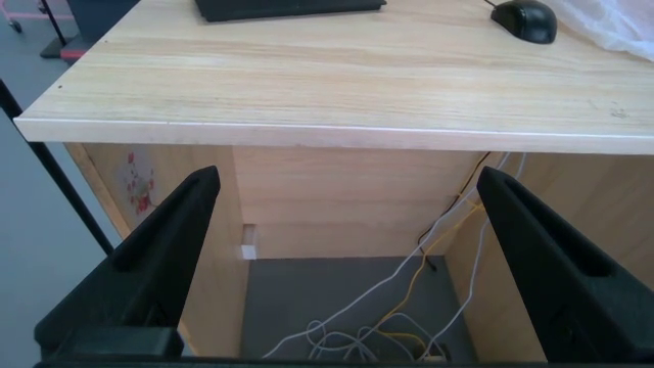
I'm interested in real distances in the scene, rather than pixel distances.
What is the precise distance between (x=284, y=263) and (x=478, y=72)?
102.5 cm

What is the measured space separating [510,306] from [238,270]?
30.59 inches

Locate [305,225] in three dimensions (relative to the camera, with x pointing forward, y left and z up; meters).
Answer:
(1.085, 0.062, -0.108)

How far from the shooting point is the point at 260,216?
1.030 m

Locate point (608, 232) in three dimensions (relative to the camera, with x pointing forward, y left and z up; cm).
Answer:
(64.8, -55.7, -7.8)

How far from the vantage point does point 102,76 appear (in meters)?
0.281

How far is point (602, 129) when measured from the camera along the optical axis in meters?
0.274

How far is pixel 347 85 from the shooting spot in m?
0.283

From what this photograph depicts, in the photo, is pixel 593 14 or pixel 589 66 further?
pixel 593 14

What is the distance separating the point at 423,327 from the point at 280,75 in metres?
1.052

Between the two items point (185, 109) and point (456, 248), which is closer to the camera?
point (185, 109)

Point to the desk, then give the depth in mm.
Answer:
(307, 82), 283 mm

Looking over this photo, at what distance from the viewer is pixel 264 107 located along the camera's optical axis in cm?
26.2

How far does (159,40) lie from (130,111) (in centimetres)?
11.0

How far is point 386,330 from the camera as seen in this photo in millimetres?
1093

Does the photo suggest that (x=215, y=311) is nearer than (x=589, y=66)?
No

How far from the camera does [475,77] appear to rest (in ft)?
1.012

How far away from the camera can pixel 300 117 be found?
0.257m
